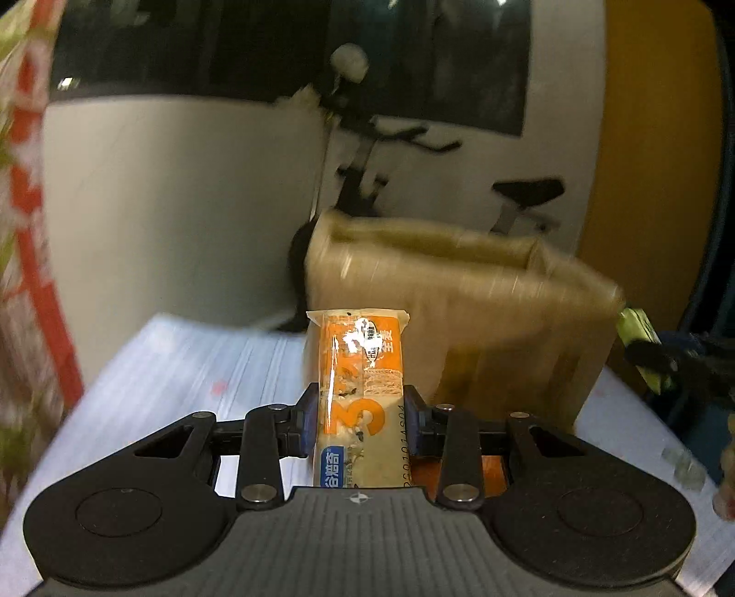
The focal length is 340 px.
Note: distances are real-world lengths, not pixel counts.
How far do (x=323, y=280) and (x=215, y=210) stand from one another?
1.11 metres

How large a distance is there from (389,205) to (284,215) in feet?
1.55

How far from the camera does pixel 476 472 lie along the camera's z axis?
66mm

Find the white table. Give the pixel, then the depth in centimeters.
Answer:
(184,368), 45.7 centimeters

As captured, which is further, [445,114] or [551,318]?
[445,114]

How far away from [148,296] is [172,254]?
0.17m

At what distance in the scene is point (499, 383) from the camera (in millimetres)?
284

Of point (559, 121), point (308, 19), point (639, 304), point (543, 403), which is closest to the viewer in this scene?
point (543, 403)

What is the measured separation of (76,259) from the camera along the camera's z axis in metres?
0.75

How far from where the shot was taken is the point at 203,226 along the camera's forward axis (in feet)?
3.78

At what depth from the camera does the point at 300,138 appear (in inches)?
55.44

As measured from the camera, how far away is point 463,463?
0.07 metres

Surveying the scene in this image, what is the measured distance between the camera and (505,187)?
94.5cm

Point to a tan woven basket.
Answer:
(483, 312)

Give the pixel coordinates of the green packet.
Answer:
(639, 331)

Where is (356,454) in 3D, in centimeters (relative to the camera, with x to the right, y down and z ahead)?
(-0.2, 5.5, 12.2)

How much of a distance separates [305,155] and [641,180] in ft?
4.45

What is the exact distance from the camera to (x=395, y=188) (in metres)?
1.43

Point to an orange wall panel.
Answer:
(657,161)

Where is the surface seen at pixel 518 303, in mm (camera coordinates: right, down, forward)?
(123, -4, 250)

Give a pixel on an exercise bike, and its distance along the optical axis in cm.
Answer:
[368, 152], 117.4 cm

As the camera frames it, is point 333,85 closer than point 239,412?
No
